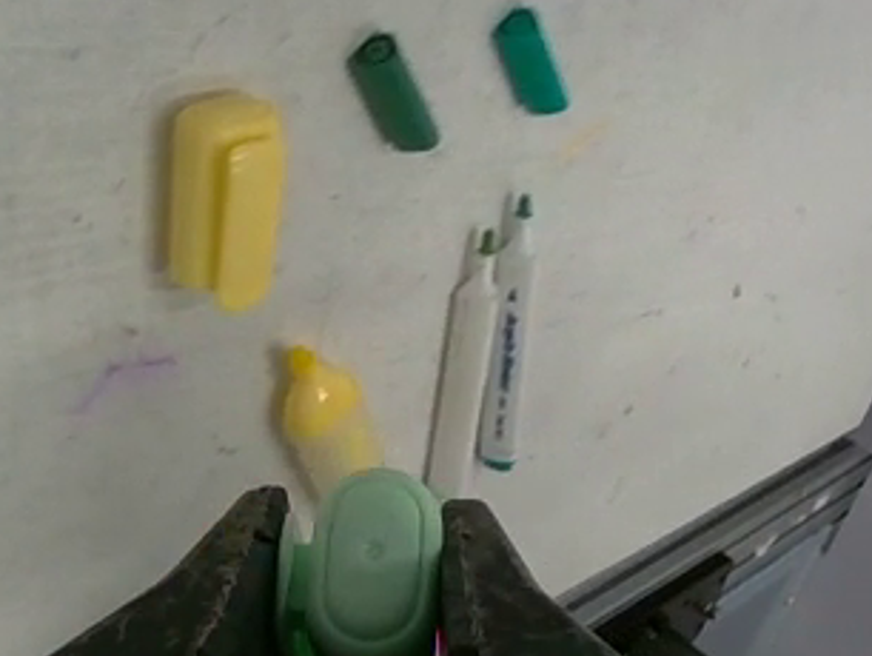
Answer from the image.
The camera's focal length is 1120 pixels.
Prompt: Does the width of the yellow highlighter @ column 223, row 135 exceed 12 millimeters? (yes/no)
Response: yes

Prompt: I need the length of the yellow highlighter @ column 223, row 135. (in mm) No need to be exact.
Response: 45 millimeters

